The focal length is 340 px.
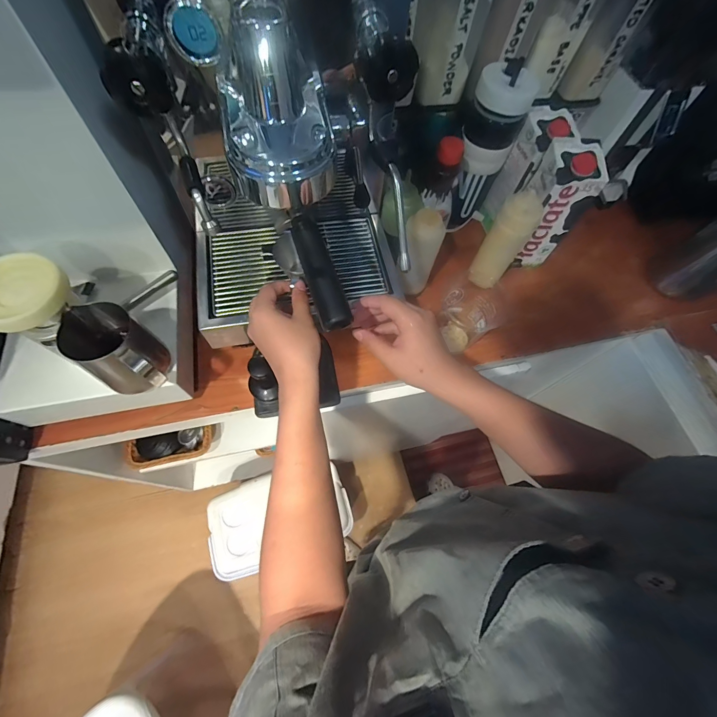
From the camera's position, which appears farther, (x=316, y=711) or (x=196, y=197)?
(x=196, y=197)

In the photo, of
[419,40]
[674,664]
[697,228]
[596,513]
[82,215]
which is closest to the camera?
[674,664]

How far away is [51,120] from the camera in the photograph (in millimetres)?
313

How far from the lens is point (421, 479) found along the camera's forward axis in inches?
53.66

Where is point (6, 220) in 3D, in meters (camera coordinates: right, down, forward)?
(-0.403, -0.158, 0.388)

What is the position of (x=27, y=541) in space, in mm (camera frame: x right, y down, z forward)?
(-1133, 624, 1162)

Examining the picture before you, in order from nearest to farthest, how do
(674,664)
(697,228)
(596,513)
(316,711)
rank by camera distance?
(674,664), (316,711), (596,513), (697,228)

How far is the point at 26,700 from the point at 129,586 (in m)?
0.328

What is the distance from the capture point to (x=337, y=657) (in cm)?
24.1

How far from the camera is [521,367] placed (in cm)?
65.7

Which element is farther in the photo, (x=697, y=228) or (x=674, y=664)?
(x=697, y=228)

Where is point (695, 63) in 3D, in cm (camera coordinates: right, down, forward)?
(55.6, -48.6, 56.0)

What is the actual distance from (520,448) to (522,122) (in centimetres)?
49.3

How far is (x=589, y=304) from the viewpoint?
0.615 m

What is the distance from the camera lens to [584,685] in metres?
0.139

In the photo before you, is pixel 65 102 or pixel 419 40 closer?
pixel 65 102

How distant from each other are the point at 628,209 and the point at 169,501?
1649 mm

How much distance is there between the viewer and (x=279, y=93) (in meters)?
0.314

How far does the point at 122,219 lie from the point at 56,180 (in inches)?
2.59

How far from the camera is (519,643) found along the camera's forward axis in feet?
0.576

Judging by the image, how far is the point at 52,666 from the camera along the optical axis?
3.319ft

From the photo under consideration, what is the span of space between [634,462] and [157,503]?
1.462 meters

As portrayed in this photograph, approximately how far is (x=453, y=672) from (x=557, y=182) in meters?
0.588
